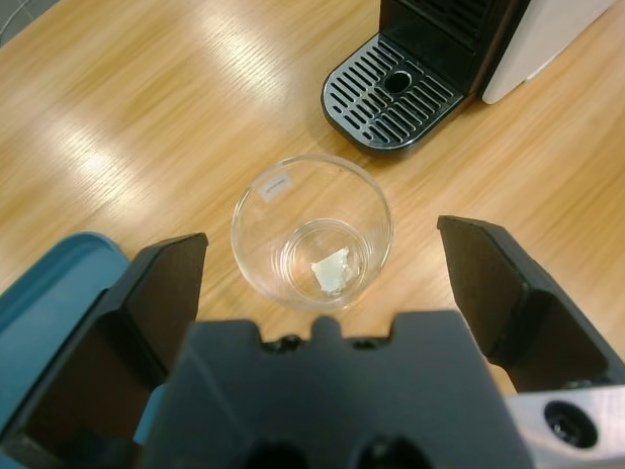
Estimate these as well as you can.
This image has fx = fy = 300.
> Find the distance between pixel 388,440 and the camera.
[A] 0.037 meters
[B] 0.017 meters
[A]
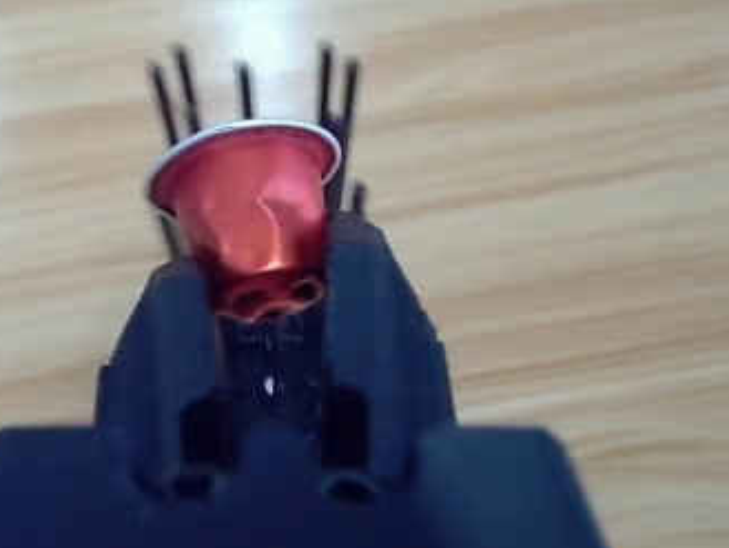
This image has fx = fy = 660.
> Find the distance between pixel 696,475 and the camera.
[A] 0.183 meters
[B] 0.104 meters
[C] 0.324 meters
[C]
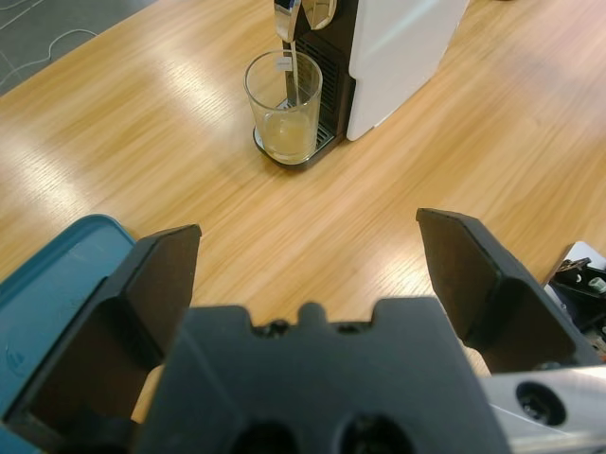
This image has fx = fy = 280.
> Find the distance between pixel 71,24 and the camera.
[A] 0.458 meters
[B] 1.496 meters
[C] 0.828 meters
[B]
